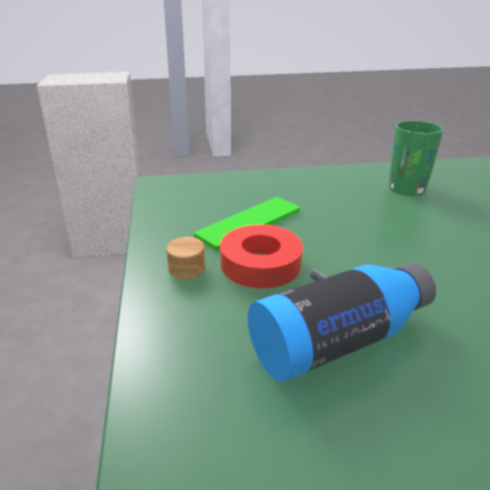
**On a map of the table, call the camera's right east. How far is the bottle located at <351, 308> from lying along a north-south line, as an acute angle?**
Approximately 61 degrees

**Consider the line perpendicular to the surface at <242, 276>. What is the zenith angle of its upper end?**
Approximately 90 degrees

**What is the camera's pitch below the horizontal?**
Approximately 32 degrees

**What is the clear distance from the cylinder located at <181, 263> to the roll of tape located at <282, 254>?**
Approximately 13 mm

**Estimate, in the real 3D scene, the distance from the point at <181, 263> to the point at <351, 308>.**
Approximately 140 mm

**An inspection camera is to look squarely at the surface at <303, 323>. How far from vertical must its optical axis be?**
Approximately 37 degrees

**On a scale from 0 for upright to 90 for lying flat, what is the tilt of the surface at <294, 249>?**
Approximately 90 degrees

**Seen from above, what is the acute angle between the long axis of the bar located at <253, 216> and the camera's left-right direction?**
Approximately 44 degrees

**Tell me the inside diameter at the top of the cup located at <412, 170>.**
Approximately 43 mm

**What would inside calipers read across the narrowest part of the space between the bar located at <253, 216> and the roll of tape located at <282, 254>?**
Approximately 6 mm

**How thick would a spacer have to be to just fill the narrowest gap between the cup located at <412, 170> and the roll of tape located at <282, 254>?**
Approximately 170 mm

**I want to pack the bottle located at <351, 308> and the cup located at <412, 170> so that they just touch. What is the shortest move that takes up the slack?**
Approximately 186 mm

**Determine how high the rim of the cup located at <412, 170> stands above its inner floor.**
Approximately 68 mm

